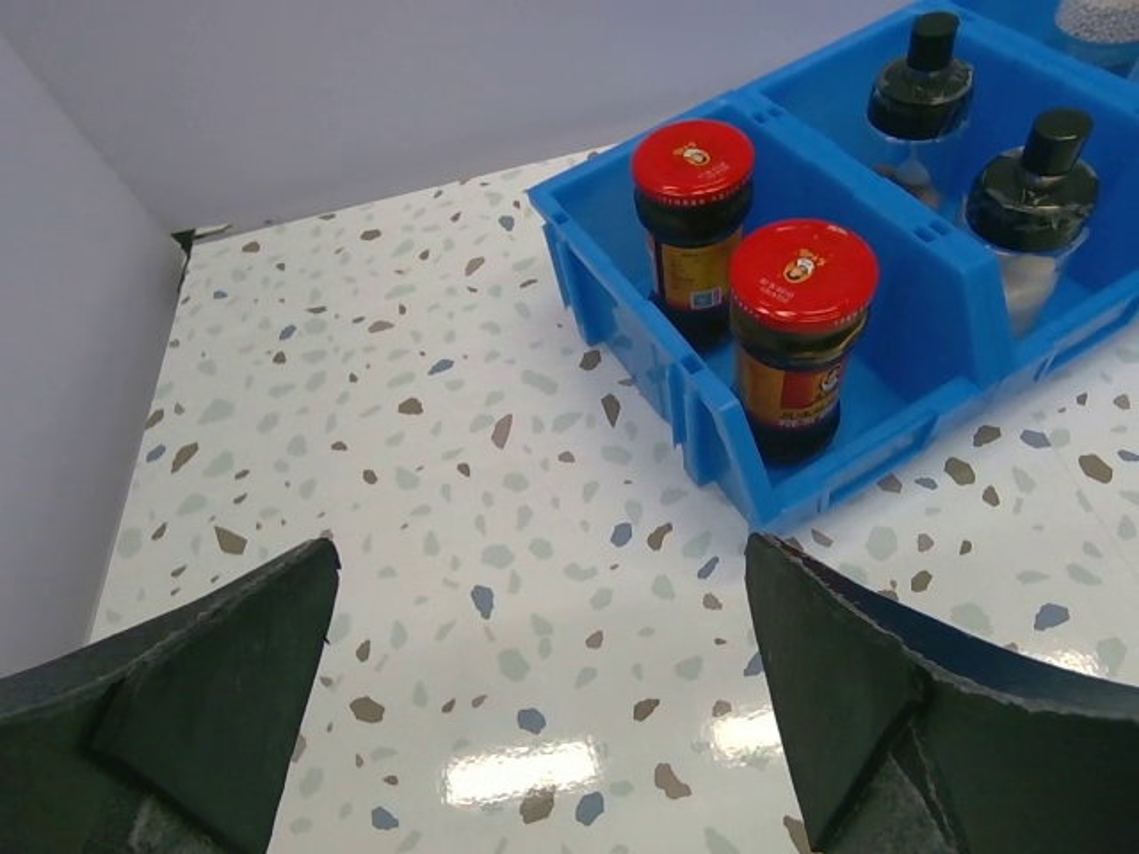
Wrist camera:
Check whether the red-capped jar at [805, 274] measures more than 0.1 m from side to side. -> No.
